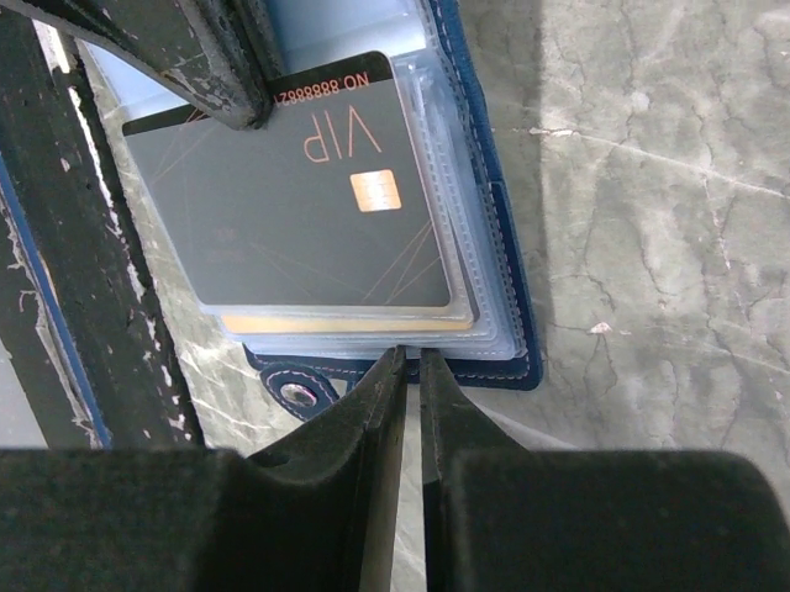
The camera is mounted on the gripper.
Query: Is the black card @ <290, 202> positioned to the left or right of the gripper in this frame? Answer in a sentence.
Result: From the hand's current position, the black card @ <290, 202> is to the left.
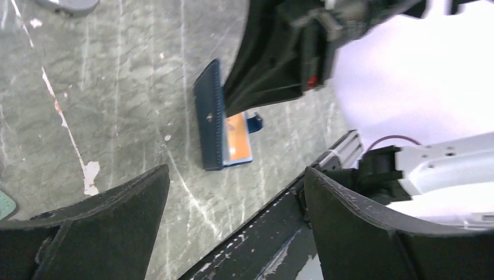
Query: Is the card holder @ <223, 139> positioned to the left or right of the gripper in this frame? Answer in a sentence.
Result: From the hand's current position, the card holder @ <223, 139> is to the left.
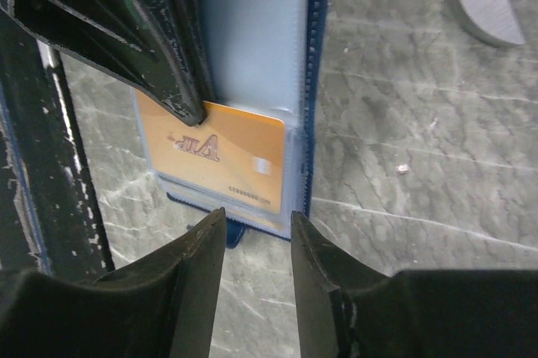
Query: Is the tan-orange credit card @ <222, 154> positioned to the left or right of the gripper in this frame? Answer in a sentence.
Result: From the hand's current position, the tan-orange credit card @ <222, 154> is to the left.
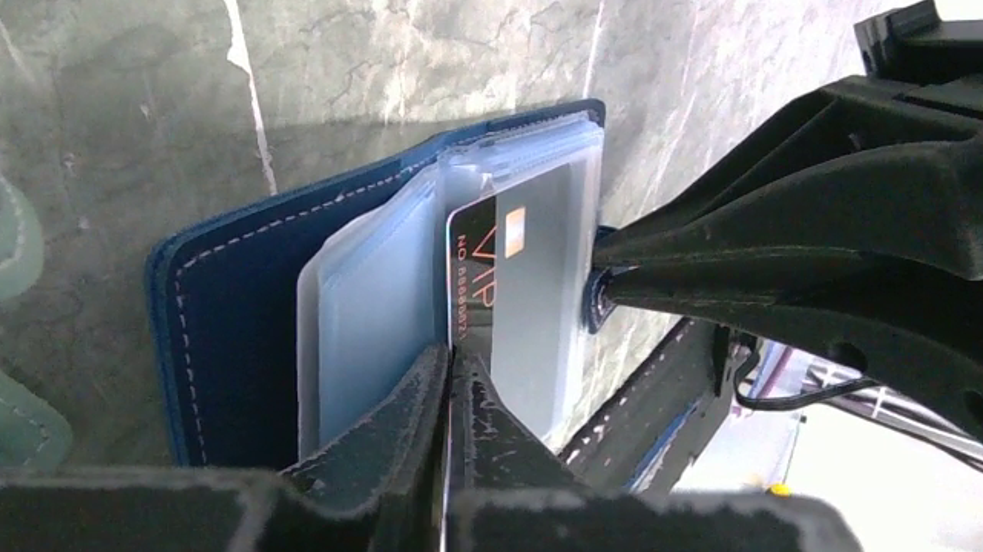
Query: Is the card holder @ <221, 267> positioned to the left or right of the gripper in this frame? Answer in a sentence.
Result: From the hand's current position, the card holder @ <221, 267> is to the left.
